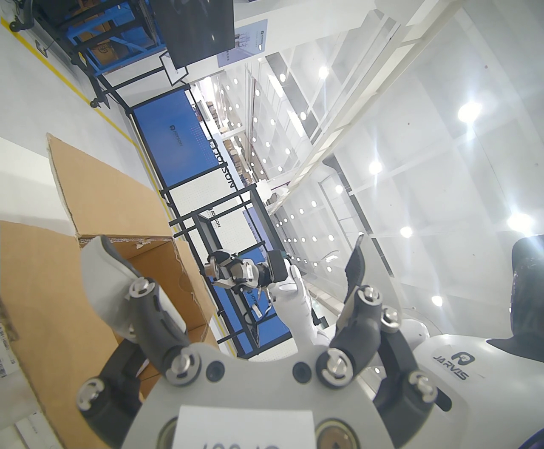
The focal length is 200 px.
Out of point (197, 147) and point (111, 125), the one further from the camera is point (197, 147).
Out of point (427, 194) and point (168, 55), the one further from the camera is point (427, 194).
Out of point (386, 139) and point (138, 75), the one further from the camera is point (386, 139).
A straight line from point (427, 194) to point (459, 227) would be 86cm long.
